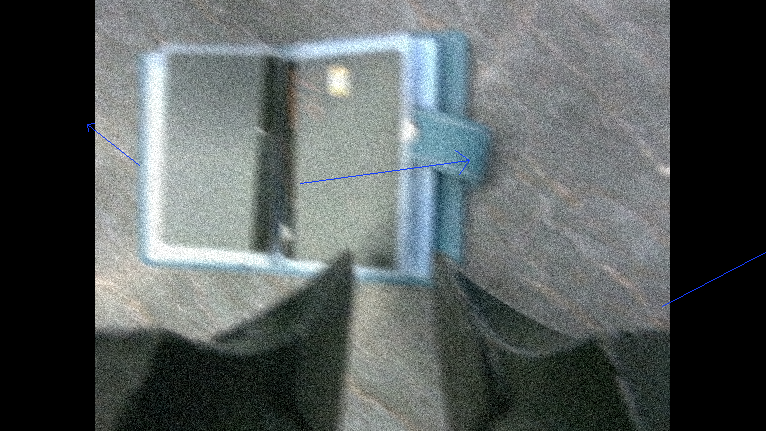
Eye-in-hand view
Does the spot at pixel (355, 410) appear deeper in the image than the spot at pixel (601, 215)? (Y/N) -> Y
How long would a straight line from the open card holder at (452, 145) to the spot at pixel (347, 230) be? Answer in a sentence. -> Measured in 3D, the distance from the open card holder at (452, 145) to the spot at pixel (347, 230) is 2.1 inches.
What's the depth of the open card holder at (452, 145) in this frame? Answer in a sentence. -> The camera depth at the open card holder at (452, 145) is 5.9 inches.
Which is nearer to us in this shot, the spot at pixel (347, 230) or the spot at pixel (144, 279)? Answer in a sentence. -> Comparing how far the spot at pixel (347, 230) and the spot at pixel (144, 279) are from the camera, the nearer is the spot at pixel (347, 230).
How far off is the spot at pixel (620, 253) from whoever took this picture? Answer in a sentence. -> The camera depth at the spot at pixel (620, 253) is 5.9 inches.
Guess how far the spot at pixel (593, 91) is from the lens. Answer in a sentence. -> The z-distance from the camera to the spot at pixel (593, 91) is 5.9 inches.
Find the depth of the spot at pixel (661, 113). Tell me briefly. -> The depth of the spot at pixel (661, 113) is 5.7 inches.
